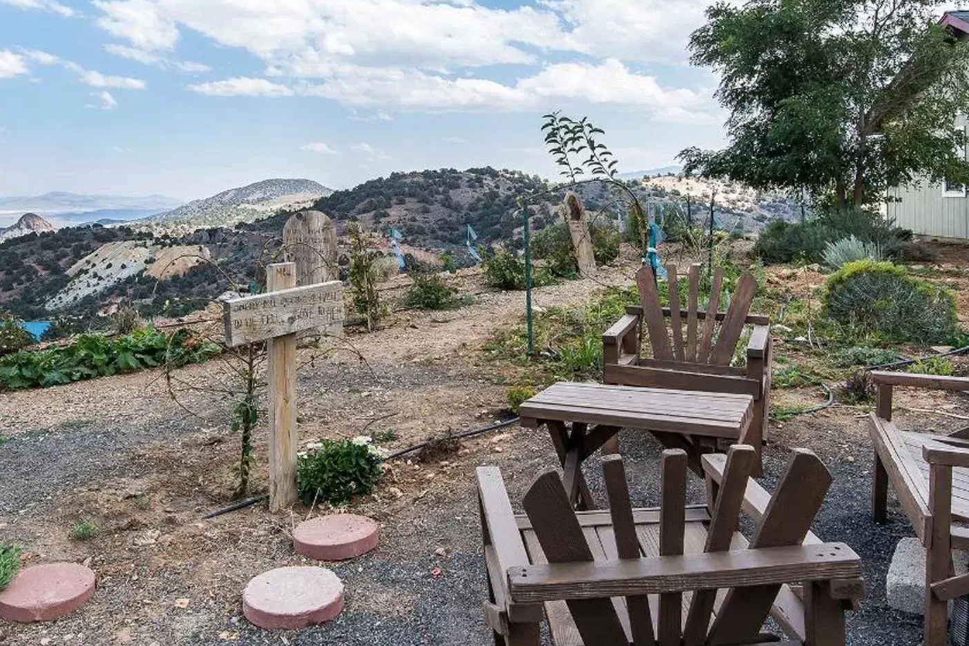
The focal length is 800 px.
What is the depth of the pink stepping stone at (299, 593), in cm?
282.6
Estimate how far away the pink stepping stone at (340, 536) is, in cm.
330.9
